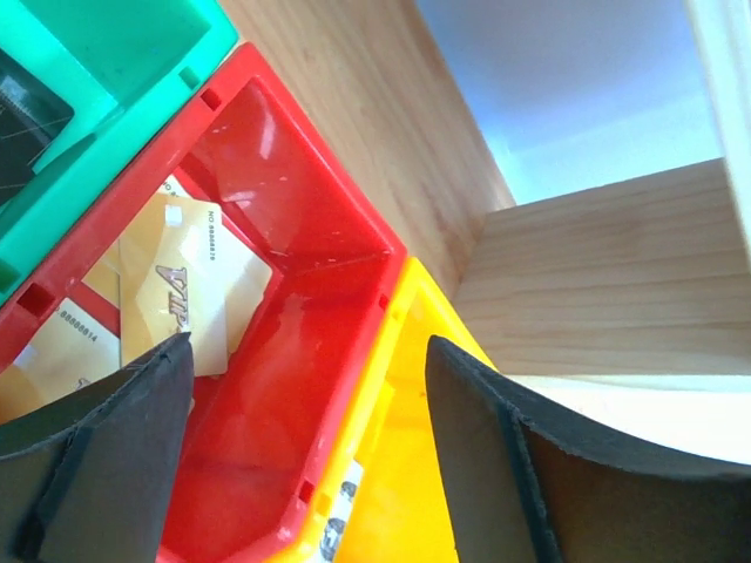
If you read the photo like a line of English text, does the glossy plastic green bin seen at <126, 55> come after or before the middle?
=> Before
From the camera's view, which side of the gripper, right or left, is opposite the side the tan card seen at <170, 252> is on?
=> Right
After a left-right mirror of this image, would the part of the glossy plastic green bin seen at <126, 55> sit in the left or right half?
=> Right
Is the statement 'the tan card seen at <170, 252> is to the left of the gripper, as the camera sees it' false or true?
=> True
